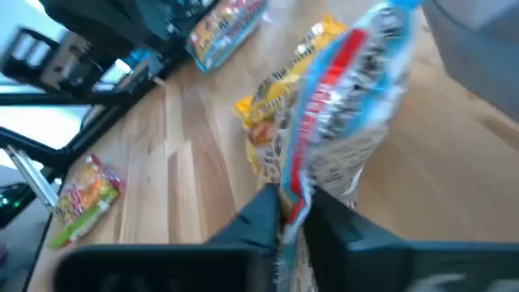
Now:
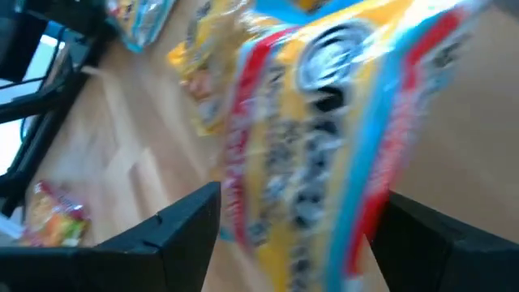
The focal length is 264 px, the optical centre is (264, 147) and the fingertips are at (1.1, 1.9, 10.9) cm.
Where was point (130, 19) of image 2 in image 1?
[205, 49]
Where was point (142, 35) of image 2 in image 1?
[210, 60]
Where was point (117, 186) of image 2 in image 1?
[156, 167]
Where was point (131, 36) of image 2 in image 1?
[202, 60]
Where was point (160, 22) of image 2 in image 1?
[226, 55]
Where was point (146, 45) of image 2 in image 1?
[211, 68]
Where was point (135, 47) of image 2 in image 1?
[203, 68]
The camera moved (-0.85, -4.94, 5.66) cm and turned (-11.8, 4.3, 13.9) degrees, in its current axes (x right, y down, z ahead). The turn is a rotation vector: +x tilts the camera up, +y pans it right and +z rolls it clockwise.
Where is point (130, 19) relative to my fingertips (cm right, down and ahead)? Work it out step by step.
Same point in image 1: (205, 49)
Lens distortion: small
Without the rotation = (205, 49) rotated by (11.8, -4.3, -13.9) degrees = (145, 1)
Shift in y = 1 − 19 = -18 px
Pixels from centre = 1 − 147 = -146 px
Depth = (focal length × move down − pixels from centre × move ahead) / shift = (264 × (-4.94) − (-146) × 5.66) / (-18) = (-1304.16 − (-826.36)) / (-18) = -477.8 / (-18) = 26.5 cm
Right of the camera ≈ -13.7 cm
Down from the camera ≈ -13.0 cm
Offset = (right, down, depth) − fingertips = (-13.7, -13.0, 26.5) − (1.1, 1.9, 10.9) = (-14.8, -14.9, 15.6) cm
Between the fingers? no
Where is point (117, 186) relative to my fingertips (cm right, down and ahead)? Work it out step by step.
Same point in image 1: (156, 167)
Lens distortion: small
Without the rotation = (156, 167) rotated by (11.8, -4.3, -13.9) degrees = (134, 141)
Shift in y = 141 − 186 = -45 px
Pixels from centre = 141 − 147 = -6 px
Depth = (focal length × move down − pixels from centre × move ahead) / shift = (264 × (-4.94) − (-6) × 5.66) / (-45) = (-1304.16 − (-33.96)) / (-45) = -1270.2 / (-45) = 28.2 cm
Right of the camera ≈ -15.8 cm
Down from the camera ≈ 4.3 cm
Offset = (right, down, depth) − fingertips = (-15.8, 4.3, 28.2) − (1.1, 1.9, 10.9) = (-16.9, 2.4, 17.3) cm
Between the fingers? no
